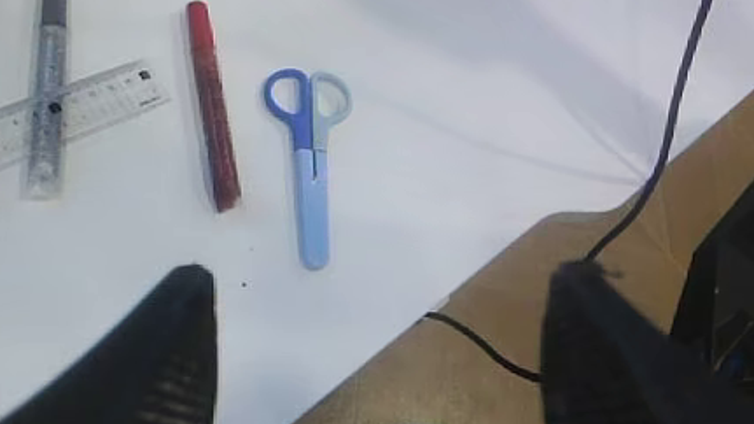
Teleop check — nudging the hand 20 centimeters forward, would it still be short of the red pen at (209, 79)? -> yep
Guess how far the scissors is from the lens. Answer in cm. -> approx. 49.3 centimeters
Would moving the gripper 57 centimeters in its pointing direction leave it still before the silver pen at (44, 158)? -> nope
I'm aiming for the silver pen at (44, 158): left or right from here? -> left
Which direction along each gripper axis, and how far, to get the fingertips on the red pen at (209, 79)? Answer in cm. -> 9.3 centimeters to the left / 9.0 centimeters down / 34.8 centimeters forward
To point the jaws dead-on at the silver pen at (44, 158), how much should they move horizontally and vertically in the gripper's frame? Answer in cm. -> 16.1 centimeters to the left / 10.6 centimeters down
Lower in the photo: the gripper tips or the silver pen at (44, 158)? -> the gripper tips
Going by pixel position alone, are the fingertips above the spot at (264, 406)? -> yep
